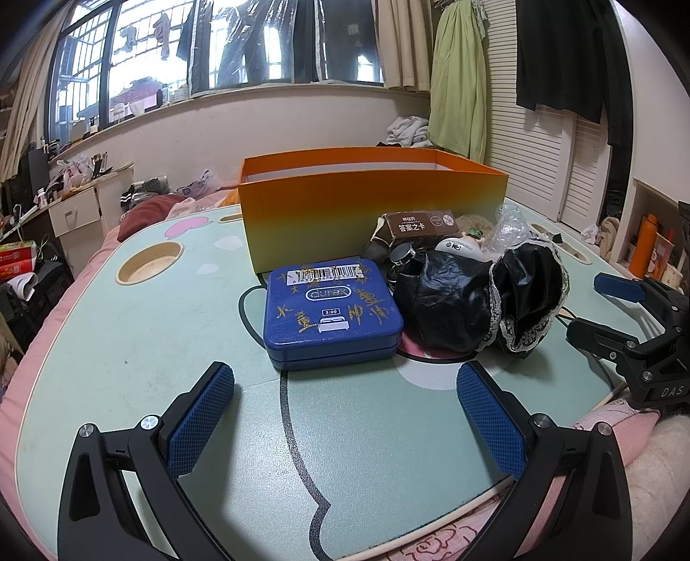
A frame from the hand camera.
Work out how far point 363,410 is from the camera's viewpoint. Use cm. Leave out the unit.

10.3

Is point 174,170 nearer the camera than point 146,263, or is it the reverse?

point 146,263

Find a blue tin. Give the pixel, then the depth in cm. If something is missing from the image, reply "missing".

332,315, 12.0 centimetres

